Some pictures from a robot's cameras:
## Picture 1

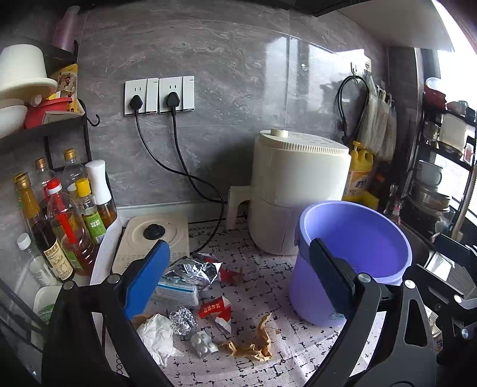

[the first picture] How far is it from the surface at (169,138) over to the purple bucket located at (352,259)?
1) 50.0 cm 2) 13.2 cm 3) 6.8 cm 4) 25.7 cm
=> 1
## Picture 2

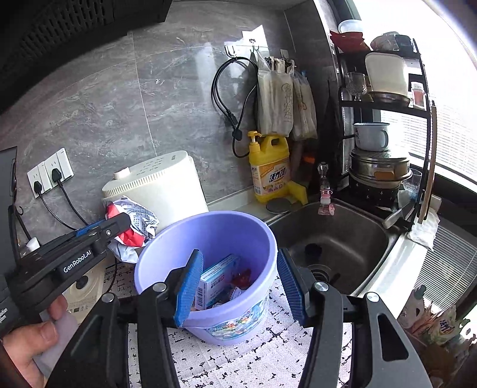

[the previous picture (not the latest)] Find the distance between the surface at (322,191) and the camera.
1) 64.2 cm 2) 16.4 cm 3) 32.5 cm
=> 3
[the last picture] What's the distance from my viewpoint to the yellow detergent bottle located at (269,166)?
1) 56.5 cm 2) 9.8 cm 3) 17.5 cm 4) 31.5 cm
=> 1
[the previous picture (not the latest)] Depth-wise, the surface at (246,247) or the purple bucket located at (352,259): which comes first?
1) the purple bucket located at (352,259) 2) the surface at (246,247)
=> 1
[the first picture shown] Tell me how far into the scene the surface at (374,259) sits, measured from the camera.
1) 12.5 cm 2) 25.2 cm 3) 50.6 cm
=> 2
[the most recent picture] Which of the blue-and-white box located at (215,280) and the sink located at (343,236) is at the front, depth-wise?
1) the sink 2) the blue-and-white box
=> 2
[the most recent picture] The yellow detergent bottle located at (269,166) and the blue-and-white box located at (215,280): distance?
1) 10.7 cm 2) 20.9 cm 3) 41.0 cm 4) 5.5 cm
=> 3
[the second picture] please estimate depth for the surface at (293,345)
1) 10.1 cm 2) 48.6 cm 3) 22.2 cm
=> 3
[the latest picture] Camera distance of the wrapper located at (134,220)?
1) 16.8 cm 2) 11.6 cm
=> 1
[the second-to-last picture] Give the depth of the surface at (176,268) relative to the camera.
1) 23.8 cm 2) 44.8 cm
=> 1
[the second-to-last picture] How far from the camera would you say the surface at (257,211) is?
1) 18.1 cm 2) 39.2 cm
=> 2
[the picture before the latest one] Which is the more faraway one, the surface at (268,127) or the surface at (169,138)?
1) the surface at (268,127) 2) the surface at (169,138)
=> 1
